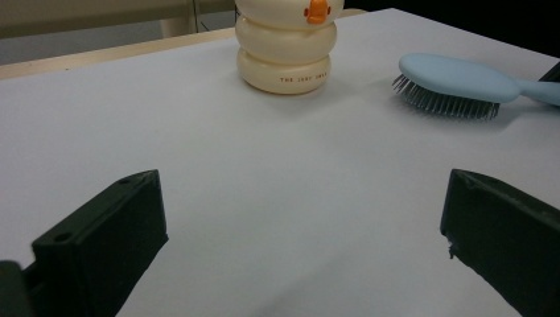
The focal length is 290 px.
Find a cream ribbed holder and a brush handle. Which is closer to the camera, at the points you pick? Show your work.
Cream ribbed holder: at (284, 28), depth ≈ 25.3 cm
Brush handle: at (542, 90), depth ≈ 28.4 cm
Compare the depths: 25.3 < 28.4
Answer: cream ribbed holder
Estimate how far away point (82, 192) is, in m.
0.188
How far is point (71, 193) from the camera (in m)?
0.186
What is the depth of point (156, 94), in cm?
28.6
